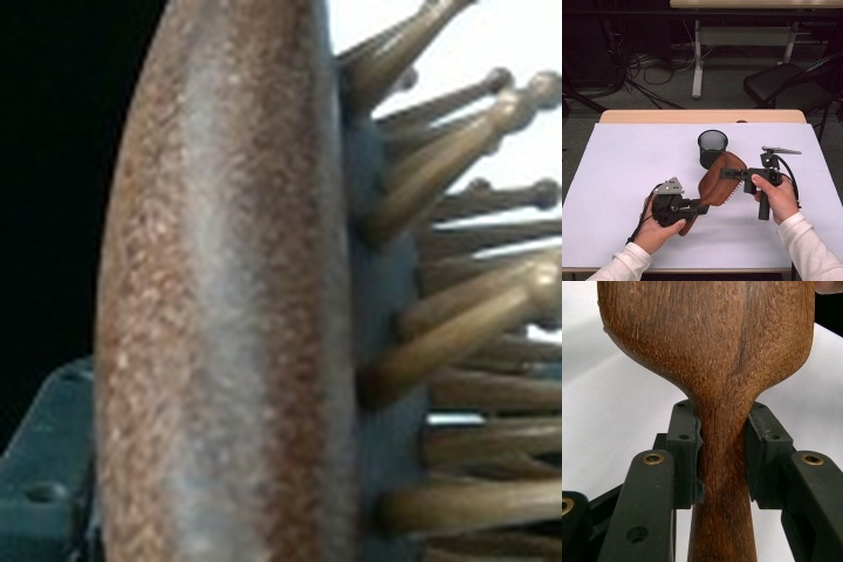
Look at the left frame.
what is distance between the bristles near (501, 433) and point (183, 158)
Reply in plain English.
~3.7 centimeters
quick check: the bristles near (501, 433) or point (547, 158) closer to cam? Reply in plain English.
The bristles near (501, 433) is closer to the camera.
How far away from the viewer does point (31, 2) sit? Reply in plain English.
The camera is 126.6 centimeters from point (31, 2).
